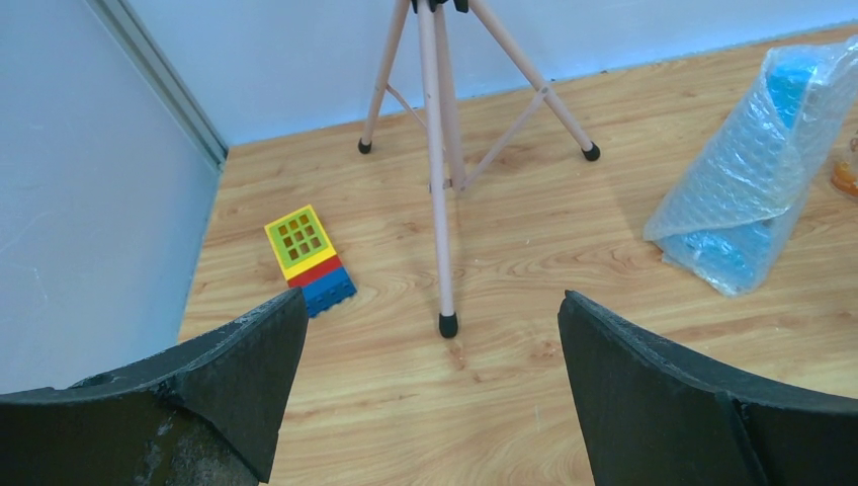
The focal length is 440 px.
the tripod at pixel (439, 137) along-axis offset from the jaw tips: 9.0 in
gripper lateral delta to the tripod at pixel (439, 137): right 0.1 in
